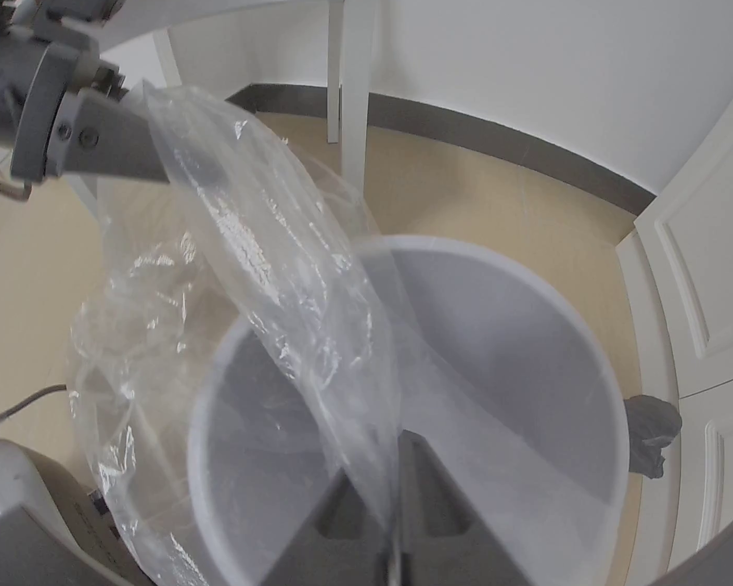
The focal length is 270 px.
closer one (the spot at (608, 198), the spot at (592, 117)): The spot at (592, 117).
the spot at (623, 379) compared to the spot at (592, 143), nearer: The spot at (623, 379).
the spot at (408, 200) depth: 20.7 inches.
